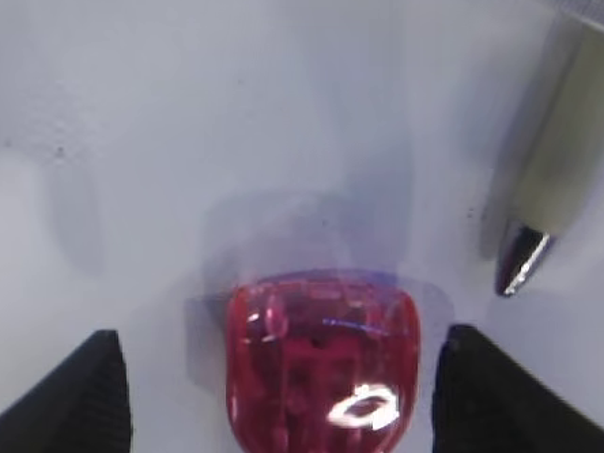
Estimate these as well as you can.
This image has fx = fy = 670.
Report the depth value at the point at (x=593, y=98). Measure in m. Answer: 0.118
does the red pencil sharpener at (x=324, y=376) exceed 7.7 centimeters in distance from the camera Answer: yes
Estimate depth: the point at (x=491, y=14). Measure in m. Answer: 0.121
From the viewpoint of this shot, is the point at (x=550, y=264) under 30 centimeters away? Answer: yes
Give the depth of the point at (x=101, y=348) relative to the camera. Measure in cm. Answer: 10.6
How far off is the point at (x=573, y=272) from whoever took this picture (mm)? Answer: 142
